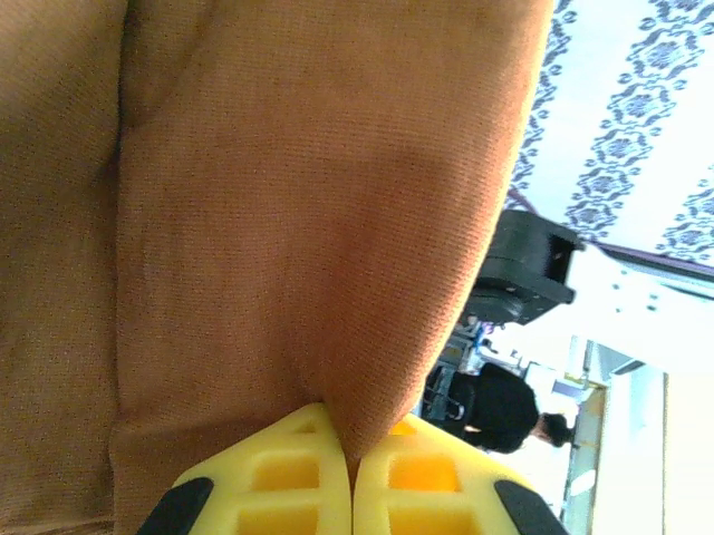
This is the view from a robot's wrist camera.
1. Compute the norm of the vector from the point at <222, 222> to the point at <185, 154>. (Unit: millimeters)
I get 17 mm.
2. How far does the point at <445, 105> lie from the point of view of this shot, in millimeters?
68 mm.
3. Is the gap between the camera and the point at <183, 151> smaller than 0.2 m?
yes
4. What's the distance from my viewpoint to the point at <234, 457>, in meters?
It's about 0.069 m away.
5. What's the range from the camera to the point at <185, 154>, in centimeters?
9.3 cm or so.
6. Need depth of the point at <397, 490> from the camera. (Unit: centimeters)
The depth is 6.1 cm.
